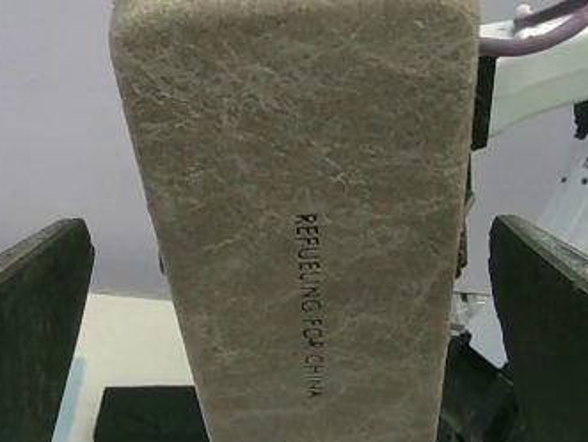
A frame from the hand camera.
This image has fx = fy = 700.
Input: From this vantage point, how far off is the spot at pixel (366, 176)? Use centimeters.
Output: 13.4 cm
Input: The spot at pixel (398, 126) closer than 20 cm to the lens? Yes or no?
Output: Yes
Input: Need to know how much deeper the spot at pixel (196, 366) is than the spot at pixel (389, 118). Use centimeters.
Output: 4.8 cm
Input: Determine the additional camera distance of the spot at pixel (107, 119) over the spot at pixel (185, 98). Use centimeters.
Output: 70.7 cm
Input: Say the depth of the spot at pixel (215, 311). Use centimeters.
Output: 15.7 cm
